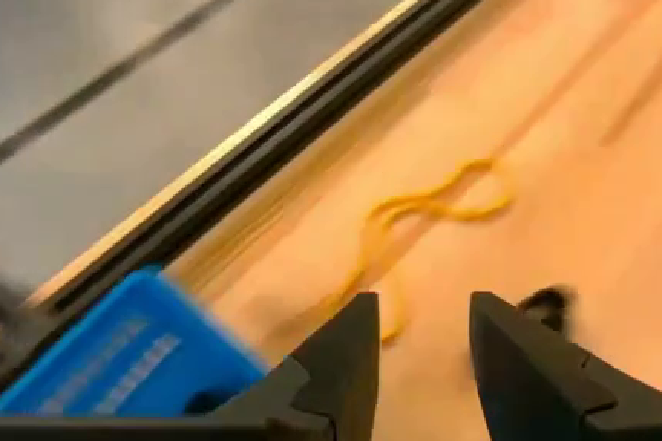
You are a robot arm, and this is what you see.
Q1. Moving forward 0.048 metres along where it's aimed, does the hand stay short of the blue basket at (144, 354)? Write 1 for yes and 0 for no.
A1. 1

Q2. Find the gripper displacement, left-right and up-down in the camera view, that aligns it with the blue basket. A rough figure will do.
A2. Left 0.12 metres; down 0.08 metres

